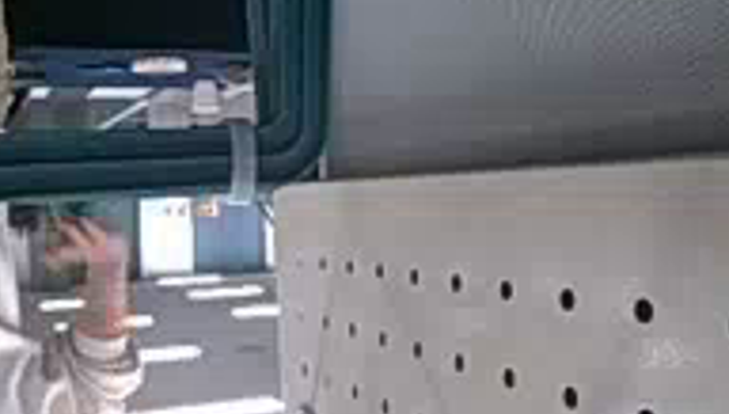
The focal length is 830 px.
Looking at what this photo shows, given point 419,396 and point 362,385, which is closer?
point 419,396

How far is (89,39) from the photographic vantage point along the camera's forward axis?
1488 millimetres

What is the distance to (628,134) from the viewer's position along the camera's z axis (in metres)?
0.267

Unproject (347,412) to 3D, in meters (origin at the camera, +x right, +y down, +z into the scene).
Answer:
(-0.009, 0.096, 0.389)

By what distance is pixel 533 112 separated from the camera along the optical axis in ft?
1.005

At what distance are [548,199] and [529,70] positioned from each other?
68 mm

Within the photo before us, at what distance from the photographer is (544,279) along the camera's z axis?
26.0 cm

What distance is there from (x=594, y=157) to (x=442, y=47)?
10.3cm

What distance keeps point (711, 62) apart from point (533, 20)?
79 mm

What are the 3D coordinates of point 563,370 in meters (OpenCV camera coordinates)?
(0.058, 0.048, 0.255)

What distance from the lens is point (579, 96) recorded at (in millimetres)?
285

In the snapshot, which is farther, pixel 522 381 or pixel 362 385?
pixel 362 385

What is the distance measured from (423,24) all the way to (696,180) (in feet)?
0.608

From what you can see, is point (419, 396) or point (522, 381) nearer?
point (522, 381)

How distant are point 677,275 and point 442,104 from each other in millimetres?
163

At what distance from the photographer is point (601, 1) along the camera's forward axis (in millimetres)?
274

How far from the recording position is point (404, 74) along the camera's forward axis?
0.388 metres

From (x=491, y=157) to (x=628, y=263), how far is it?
10.8 cm

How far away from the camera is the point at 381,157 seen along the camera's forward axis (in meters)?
0.411

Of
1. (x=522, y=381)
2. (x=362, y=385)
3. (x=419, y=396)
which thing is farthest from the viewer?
(x=362, y=385)

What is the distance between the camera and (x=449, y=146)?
0.356m

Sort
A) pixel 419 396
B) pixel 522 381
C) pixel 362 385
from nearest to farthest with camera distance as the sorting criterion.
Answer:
pixel 522 381 < pixel 419 396 < pixel 362 385

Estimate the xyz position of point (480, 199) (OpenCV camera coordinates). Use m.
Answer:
(0.038, -0.003, 0.289)
